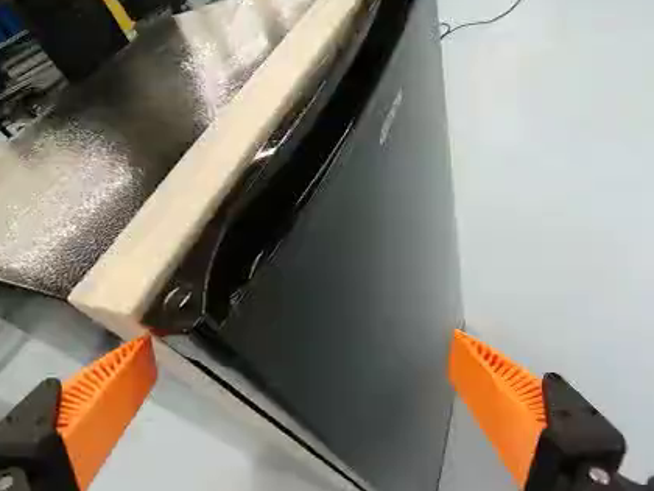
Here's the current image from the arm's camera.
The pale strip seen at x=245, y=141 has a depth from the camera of 21 cm.
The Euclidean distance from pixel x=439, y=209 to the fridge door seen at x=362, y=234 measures 27 cm.
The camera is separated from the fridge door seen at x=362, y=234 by 27 cm.
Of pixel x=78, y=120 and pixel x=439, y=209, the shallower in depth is pixel x=78, y=120.
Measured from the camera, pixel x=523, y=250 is 105 cm away.
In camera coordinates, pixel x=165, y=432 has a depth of 97 cm.
